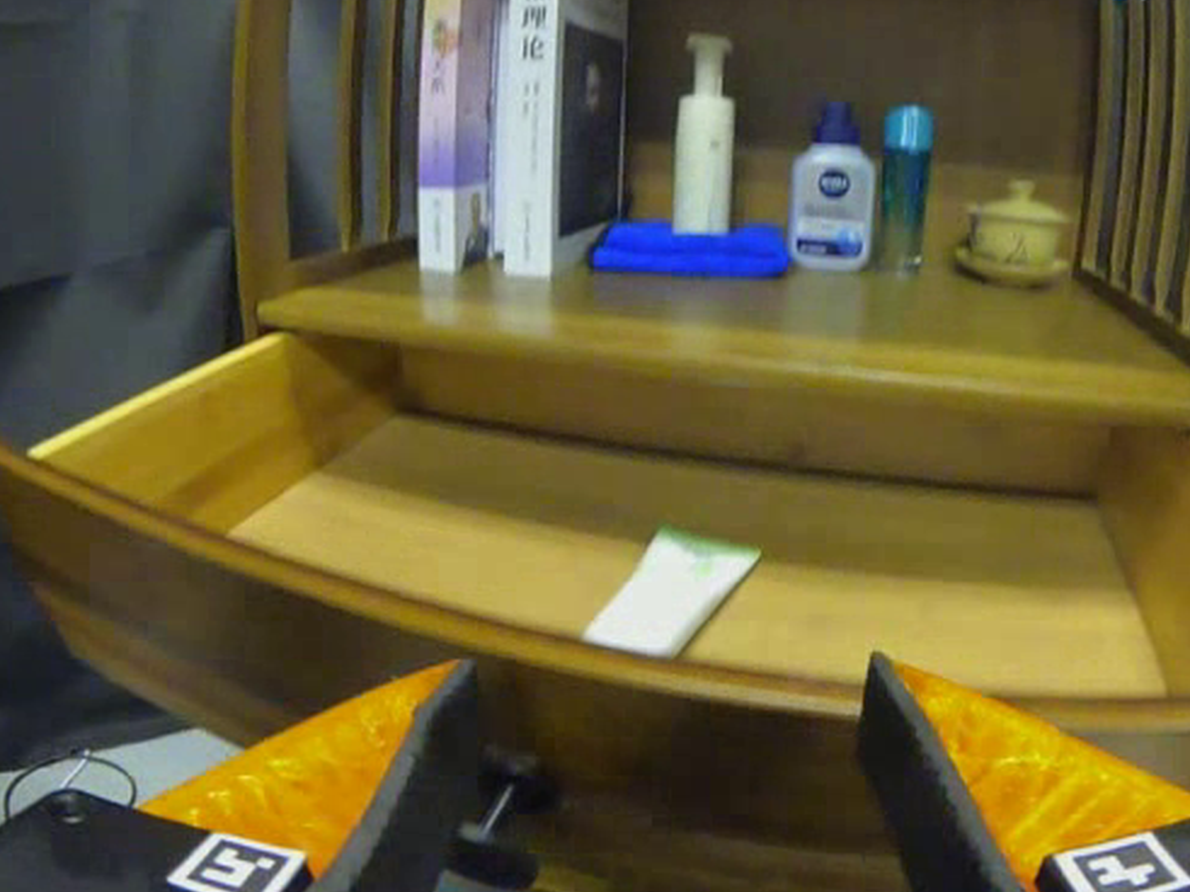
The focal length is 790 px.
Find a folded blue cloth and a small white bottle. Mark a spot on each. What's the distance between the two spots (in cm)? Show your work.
Folded blue cloth: pixel (689, 253), depth ≈ 54.5 cm
Small white bottle: pixel (827, 190), depth ≈ 55.6 cm
Gap in the image plane ≈ 11.4 cm
Depth gap = 55.6 − 54.5 = 1.1 cm
Total distance = √(gap in the image plane² + depth gap²) = √(11.4² + 1.1²) = 11.5 cm
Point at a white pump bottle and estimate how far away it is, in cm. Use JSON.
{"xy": [706, 136], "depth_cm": 57.0}
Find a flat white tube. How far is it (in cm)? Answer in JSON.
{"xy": [674, 590], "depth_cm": 36.3}
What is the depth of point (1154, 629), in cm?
31.1
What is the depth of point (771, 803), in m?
0.16
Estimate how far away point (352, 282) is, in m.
0.48
